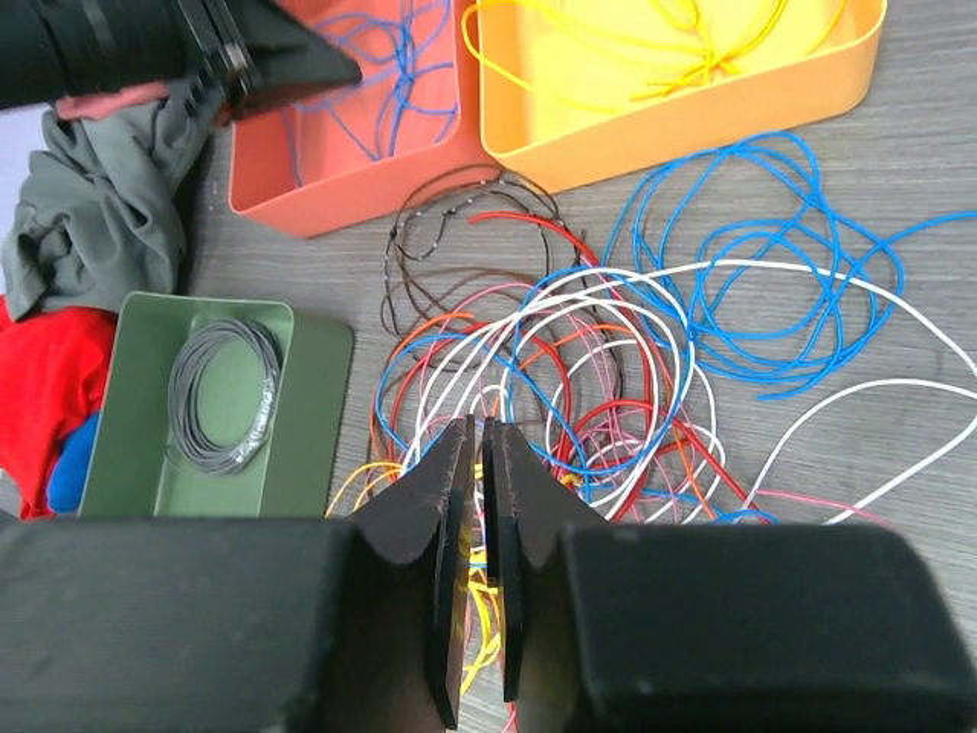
For the green tray near (141, 477) to get to the yellow bin near (599, 136), it must be dragged across the image to the right.
Relative to the green tray near (141, 477), the yellow bin near (599, 136) in camera depth is closer.
Along the image's vertical axis, the yellow bin near (599, 136) is displaced from the green tray near (141, 477) in this direction: up.
